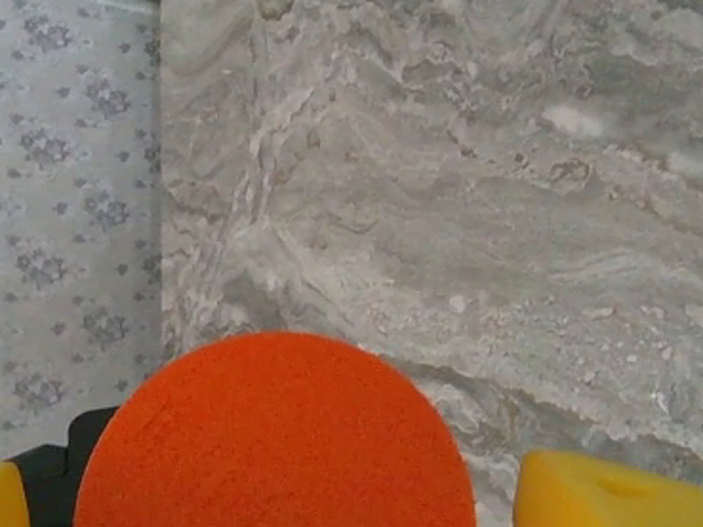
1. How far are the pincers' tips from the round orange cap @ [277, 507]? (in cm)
0.2 centimetres
